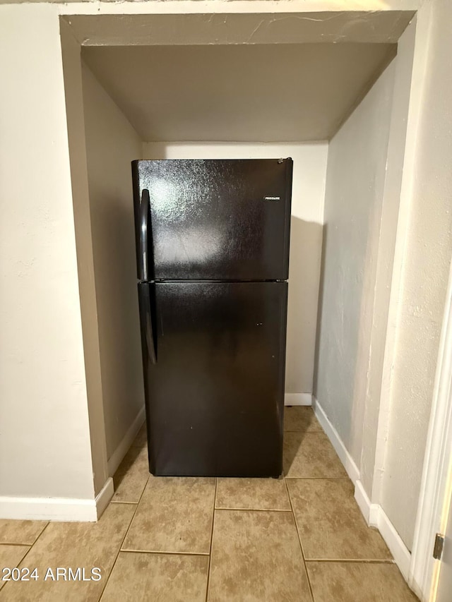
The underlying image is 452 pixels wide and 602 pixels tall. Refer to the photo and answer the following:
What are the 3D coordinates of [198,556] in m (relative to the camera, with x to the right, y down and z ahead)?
(-0.11, 0.99, 1.10)

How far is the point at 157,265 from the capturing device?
1.32m

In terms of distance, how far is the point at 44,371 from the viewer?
1.17m

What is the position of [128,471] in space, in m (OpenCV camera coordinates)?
(-0.53, 0.94, 1.55)

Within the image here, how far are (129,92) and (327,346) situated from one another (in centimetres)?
186

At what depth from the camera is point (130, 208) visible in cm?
181

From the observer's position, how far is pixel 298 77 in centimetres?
131

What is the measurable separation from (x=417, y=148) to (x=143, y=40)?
108 centimetres

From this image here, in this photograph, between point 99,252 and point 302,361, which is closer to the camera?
point 99,252

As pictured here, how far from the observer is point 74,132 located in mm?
1074

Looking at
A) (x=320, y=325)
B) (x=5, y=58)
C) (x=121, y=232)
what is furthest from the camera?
(x=320, y=325)

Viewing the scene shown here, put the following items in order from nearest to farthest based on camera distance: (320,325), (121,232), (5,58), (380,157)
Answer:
(5,58) < (380,157) < (121,232) < (320,325)

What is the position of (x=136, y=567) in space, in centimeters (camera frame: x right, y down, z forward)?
(-34, 100, 107)

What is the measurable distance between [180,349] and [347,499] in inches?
42.5

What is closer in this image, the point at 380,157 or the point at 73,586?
the point at 73,586

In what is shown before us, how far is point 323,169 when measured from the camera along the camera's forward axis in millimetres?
1986

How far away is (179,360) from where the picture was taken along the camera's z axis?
139 centimetres

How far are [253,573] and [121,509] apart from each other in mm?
648

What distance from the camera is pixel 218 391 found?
141cm

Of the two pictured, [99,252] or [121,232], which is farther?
[121,232]

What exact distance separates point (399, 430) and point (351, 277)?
2.56 ft

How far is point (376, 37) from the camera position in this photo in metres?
1.06

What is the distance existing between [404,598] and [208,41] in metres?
2.10
